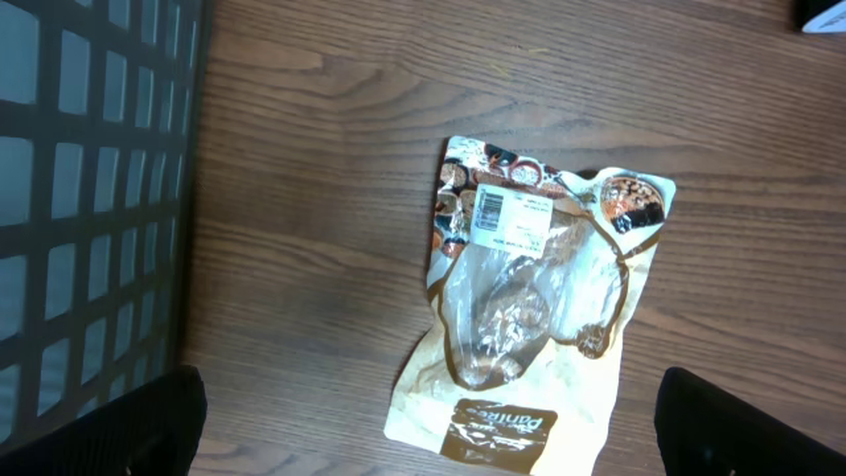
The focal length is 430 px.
> Should the TCP slide left or right to align with the packet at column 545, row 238?
right
> In a straight line, how far is the white barcode label at column 512, row 213 from the fingertips?
approximately 19.4 cm
> How deep is the packet relative to the fingertips, in the gripper's pointing direction?
approximately 17.9 cm
